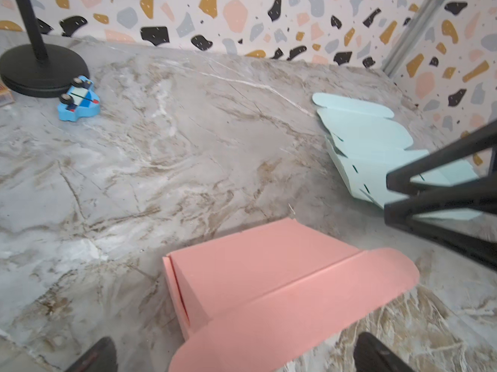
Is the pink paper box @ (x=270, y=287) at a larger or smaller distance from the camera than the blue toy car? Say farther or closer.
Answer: closer
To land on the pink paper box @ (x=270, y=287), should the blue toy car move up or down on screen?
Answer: down
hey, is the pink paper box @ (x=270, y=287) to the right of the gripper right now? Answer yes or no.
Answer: yes
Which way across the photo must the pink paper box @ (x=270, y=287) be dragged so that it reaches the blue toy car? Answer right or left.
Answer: left
